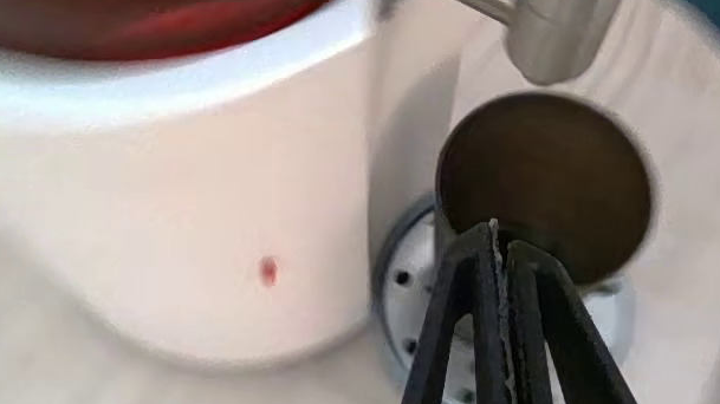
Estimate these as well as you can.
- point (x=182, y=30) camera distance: 18.9 cm.
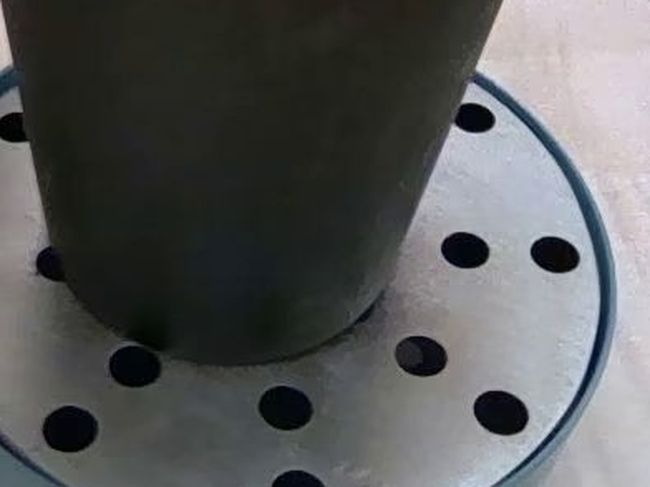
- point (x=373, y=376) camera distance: 17.7 cm.
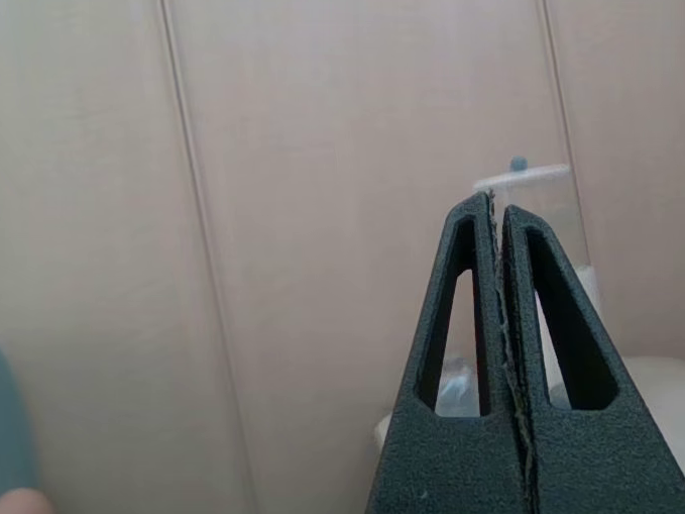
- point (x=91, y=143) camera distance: 131.9 cm.
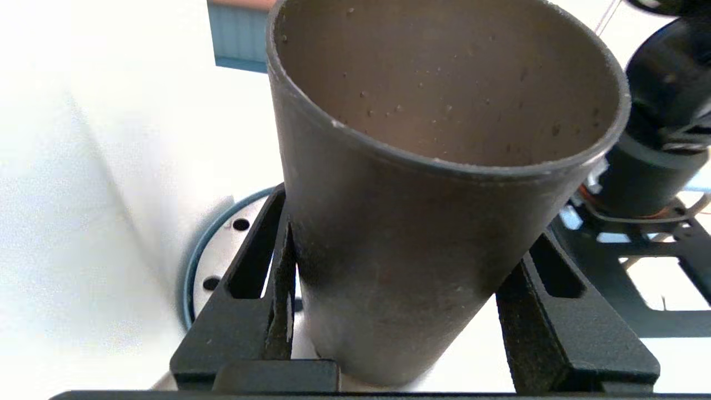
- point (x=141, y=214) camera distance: 11.8 cm.
